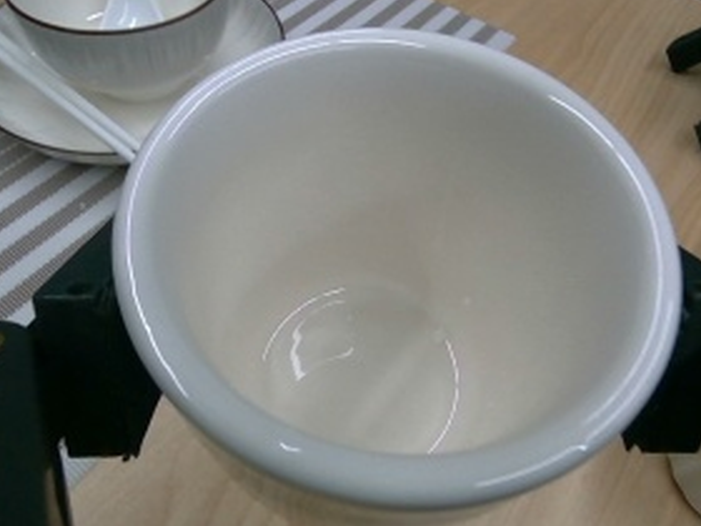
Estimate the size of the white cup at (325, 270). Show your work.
Real size ≈ 7.7 cm
Opposite edges: (113, 270), (679, 270)
Apparent size = 679 − 113 = 566 px
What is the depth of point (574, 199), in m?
0.091
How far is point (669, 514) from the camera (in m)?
0.221
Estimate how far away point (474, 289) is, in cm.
11.5
